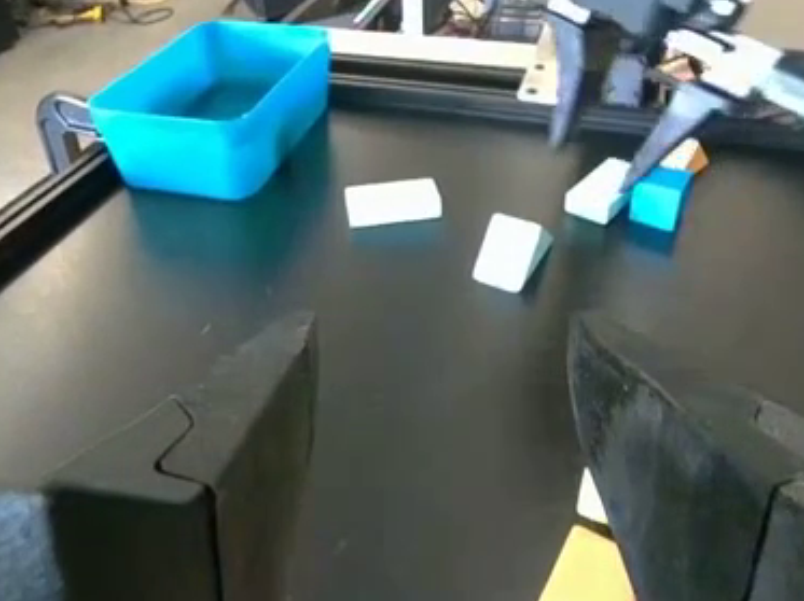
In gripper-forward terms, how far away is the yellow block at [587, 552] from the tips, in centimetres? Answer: It's 10.2 centimetres.
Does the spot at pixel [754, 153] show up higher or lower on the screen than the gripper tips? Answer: In the image, the spot at pixel [754, 153] appears higher than the gripper tips.
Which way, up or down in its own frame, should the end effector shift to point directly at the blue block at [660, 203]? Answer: The gripper should go down.
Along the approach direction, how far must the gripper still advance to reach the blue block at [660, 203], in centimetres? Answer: Something like 32.1 centimetres.
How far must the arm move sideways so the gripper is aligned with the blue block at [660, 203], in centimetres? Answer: My estimate is 16.0 centimetres right.
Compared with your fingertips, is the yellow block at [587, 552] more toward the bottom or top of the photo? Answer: The yellow block at [587, 552] is nearer the bottom of the photo than the fingertips.
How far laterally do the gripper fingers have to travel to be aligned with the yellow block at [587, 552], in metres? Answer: Close to 0.062 metres right.
